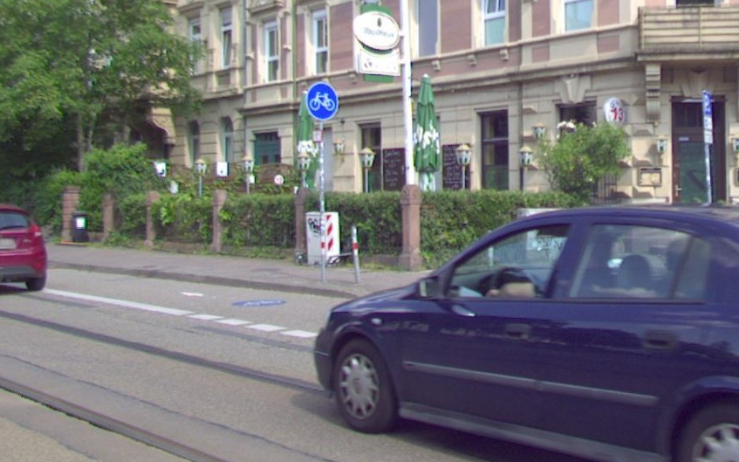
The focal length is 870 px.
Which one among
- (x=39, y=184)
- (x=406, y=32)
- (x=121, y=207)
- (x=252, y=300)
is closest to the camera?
(x=252, y=300)

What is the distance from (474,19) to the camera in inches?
901

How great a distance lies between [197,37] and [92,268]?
1689 cm

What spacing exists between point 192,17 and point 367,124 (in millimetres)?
11806

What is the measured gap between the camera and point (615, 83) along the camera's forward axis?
1911 cm

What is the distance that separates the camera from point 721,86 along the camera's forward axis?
59.6 ft

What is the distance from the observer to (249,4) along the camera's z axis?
3095cm

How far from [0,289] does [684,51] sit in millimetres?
13334

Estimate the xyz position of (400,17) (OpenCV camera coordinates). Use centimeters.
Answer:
(60, -392, 1647)

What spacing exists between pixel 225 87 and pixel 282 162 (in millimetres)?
4759

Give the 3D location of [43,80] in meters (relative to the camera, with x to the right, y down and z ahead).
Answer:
(-9.39, -4.34, 27.53)

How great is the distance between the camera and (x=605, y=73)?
19.3 m

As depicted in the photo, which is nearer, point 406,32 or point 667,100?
point 406,32

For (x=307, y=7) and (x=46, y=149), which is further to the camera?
(x=46, y=149)

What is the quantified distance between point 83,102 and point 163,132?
6.51 metres

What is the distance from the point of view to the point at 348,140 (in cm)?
2740

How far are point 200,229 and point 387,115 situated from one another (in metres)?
6.44

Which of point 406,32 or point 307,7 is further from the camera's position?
point 307,7

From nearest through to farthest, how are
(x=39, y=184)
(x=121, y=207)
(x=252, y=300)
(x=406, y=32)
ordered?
(x=252, y=300) → (x=406, y=32) → (x=121, y=207) → (x=39, y=184)

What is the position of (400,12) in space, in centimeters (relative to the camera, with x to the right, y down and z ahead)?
(61, -401, 1647)

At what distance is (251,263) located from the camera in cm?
1817

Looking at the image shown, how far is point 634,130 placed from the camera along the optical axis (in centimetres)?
1875

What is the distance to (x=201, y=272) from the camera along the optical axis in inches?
655
